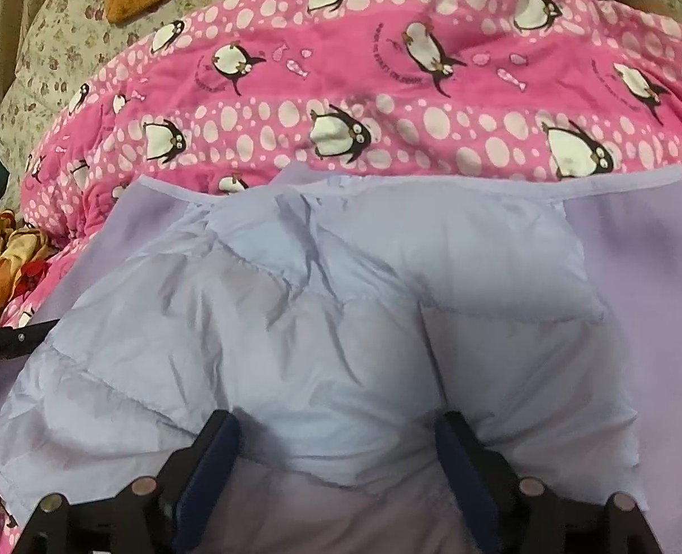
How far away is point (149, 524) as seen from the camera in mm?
53

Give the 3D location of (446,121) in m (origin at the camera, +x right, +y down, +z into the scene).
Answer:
(0.071, -0.108, 0.213)

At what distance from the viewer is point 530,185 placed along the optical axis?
0.456ft

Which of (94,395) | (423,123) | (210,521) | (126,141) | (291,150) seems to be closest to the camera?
(210,521)

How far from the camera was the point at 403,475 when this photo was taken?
0.291 feet

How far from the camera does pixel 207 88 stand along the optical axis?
0.273 metres

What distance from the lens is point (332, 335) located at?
116 mm

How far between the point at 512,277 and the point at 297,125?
207mm

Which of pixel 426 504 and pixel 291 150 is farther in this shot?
pixel 291 150

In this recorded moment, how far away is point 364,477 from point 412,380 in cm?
3.4

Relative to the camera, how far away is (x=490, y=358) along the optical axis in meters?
0.105

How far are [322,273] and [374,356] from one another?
47mm

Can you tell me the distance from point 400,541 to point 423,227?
4.38 inches

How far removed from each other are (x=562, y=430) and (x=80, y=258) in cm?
32.8

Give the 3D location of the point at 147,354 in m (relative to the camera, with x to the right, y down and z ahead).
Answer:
(-0.077, 0.028, 0.120)

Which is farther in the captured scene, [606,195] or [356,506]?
[606,195]

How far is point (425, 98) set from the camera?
0.699 feet

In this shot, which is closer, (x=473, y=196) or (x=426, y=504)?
(x=426, y=504)

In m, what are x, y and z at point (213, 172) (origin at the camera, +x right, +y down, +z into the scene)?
(-0.114, -0.098, 0.291)

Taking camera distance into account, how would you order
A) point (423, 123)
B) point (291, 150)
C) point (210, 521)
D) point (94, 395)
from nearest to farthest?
point (210, 521) → point (94, 395) → point (423, 123) → point (291, 150)

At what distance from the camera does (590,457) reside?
0.243 ft

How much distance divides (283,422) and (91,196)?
1.293 ft

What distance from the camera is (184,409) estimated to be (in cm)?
10.5
